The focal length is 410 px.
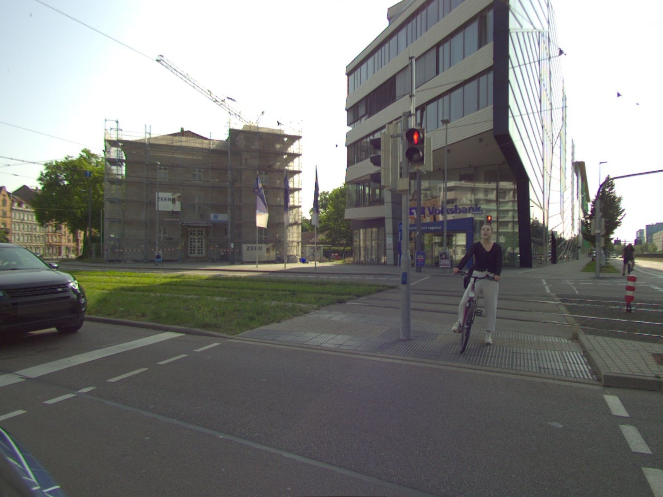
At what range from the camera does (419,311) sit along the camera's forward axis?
971cm

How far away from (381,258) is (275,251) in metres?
11.0

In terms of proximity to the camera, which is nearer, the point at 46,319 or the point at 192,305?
the point at 46,319

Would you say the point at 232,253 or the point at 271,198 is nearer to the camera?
the point at 232,253

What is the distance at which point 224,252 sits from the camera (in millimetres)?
42945

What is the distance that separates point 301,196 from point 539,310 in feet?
133

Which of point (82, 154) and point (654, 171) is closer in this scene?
point (654, 171)

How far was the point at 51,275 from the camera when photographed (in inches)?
281

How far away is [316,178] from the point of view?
93.4 feet

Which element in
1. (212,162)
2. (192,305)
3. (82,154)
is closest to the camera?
(192,305)

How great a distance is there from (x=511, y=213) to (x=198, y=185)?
1318 inches

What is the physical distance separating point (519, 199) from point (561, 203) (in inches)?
1208

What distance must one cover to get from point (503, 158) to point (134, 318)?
2878 centimetres

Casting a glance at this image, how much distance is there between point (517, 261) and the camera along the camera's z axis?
3282 centimetres

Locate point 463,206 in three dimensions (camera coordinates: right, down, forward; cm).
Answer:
(1123, -348, 3473)

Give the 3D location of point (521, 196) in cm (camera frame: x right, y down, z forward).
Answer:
(1389, -366, 2968)

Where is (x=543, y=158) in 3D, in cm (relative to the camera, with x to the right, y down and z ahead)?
(1958, -809, 3740)

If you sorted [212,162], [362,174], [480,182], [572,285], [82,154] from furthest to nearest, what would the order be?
[82,154] > [212,162] > [362,174] > [480,182] > [572,285]

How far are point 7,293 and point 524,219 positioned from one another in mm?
30286

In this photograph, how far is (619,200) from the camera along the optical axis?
2839 centimetres

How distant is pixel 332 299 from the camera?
11.9 metres

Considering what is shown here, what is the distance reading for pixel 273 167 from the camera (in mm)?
47546

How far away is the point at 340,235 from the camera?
7447 cm
